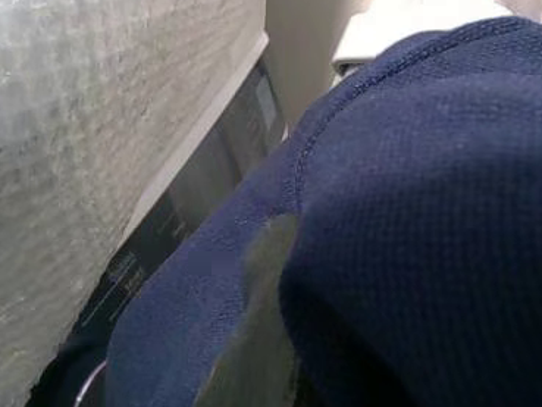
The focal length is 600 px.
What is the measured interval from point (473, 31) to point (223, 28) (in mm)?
201

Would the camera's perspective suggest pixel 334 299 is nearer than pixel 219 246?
Yes

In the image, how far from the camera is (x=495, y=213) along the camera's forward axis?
0.167 feet

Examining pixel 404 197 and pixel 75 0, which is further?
pixel 75 0

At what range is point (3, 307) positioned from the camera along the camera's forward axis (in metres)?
0.184

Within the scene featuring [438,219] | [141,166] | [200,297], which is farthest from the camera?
[141,166]

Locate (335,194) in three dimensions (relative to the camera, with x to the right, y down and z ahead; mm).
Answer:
(6, -1, 58)

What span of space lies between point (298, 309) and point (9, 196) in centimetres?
12.2

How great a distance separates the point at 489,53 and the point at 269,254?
1.50 inches

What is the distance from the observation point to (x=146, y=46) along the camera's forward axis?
0.192 m

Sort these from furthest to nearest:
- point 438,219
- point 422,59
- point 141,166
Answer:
1. point 141,166
2. point 422,59
3. point 438,219

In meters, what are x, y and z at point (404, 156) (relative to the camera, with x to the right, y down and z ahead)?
(0.013, -0.004, 0.056)

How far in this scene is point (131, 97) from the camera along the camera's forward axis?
199 mm

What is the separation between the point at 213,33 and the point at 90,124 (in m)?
0.090

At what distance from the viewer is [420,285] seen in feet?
0.173

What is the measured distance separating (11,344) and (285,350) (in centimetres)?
16.2

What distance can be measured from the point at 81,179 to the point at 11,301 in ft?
0.132

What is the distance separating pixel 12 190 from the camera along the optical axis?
158mm

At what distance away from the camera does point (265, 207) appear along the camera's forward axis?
12.0 cm

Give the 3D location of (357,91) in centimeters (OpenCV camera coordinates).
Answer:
(1.3, -1.7, 9.1)

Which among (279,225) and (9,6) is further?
(9,6)

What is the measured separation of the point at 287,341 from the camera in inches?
2.45

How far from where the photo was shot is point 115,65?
0.584ft
